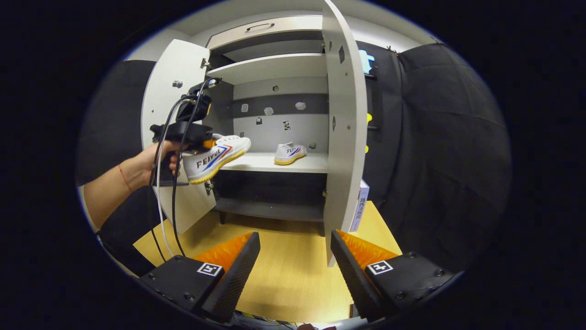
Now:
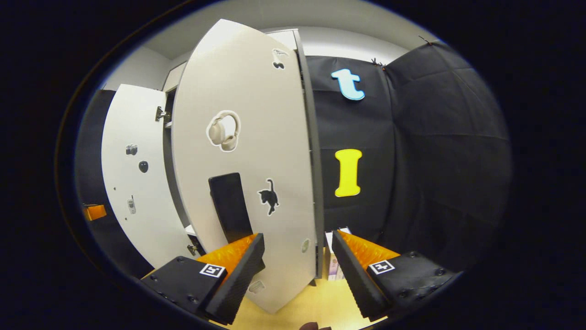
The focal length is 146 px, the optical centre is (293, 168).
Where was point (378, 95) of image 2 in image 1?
[391, 74]
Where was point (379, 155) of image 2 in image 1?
[388, 122]
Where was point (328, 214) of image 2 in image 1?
hidden
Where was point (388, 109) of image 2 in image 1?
[398, 86]
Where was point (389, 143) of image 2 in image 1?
[397, 115]
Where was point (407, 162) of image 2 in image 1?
[412, 132]
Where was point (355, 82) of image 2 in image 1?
[370, 61]
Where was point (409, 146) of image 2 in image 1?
[414, 119]
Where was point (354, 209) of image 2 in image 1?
hidden
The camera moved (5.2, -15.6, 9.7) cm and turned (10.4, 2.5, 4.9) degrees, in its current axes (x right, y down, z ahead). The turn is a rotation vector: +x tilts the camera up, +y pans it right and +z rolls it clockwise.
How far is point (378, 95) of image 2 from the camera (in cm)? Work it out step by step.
Same point in image 1: (391, 74)
Lens distortion: too large to triangulate
Depth ~ 73.9 cm
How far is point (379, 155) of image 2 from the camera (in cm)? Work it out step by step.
Same point in image 1: (388, 122)
Lens distortion: too large to triangulate
Depth ~ 78.0 cm
